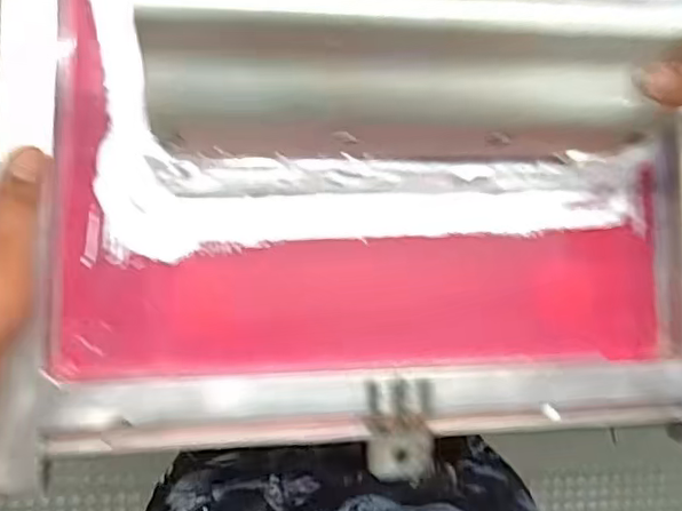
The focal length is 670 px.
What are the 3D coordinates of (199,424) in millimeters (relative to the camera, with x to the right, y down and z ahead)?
(-82, 98, 396)

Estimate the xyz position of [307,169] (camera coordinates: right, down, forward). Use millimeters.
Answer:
(-20, -52, 399)

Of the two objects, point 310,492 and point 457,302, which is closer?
point 457,302

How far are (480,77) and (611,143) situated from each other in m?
0.11

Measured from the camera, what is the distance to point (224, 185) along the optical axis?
1.314 feet

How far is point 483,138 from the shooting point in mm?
393

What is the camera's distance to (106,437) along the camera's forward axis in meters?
0.39

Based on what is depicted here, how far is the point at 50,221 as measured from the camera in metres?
0.39

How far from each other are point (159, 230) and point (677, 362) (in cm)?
35.5

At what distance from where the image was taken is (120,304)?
1.342 ft

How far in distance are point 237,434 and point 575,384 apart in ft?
0.73

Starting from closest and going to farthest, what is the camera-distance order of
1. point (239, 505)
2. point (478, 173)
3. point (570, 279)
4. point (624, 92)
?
point (624, 92), point (478, 173), point (570, 279), point (239, 505)

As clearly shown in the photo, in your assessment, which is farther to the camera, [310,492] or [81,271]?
[310,492]

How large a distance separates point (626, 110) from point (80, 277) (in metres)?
0.34

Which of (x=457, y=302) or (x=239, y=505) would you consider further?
(x=239, y=505)

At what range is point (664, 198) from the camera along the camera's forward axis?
0.46 metres

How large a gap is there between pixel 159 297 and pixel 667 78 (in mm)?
320

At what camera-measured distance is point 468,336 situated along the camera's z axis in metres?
0.47

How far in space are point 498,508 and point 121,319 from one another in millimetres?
331

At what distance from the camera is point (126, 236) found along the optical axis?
1.343ft

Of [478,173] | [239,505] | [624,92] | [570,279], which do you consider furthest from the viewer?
[239,505]

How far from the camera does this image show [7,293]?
1.125 ft

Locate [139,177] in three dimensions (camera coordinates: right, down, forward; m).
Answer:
(-0.124, -0.048, 0.416)
